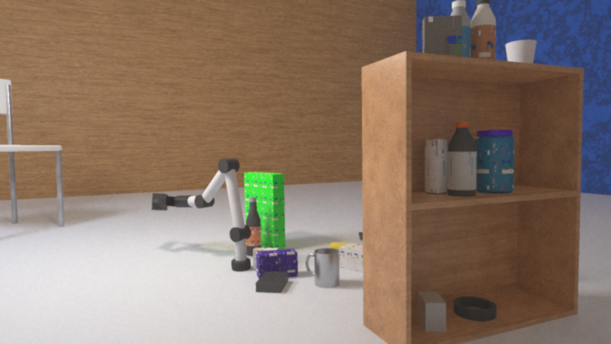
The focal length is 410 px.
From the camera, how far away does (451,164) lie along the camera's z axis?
36.57 inches

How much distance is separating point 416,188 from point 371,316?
32.7 cm

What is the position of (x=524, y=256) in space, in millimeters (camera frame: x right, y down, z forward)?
(613, 237, 1145)

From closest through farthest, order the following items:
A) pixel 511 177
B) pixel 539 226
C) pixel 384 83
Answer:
pixel 384 83 → pixel 511 177 → pixel 539 226

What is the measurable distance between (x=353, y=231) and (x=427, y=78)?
1199mm

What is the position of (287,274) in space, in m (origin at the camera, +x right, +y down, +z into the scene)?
(-0.057, 0.323, 1.297)

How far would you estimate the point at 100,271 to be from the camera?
1.449 m

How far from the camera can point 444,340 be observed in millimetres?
867

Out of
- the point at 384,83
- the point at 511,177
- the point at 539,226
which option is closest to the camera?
the point at 384,83

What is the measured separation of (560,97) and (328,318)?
2.641ft

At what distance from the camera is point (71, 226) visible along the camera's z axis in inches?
91.85

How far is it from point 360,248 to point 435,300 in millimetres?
521

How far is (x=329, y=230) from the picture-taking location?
6.940 ft

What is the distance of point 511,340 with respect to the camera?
89.0 cm

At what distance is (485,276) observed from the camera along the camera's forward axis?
112.3cm

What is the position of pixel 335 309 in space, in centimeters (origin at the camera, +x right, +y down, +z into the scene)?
(8.0, 36.1, 107.7)

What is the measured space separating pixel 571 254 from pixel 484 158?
342 millimetres

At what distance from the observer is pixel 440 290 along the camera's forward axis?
106.5 centimetres

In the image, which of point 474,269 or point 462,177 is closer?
point 462,177

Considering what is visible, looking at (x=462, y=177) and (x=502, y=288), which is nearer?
(x=462, y=177)

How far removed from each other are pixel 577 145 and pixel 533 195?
188mm

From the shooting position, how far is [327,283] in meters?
1.240

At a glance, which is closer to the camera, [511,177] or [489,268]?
[511,177]
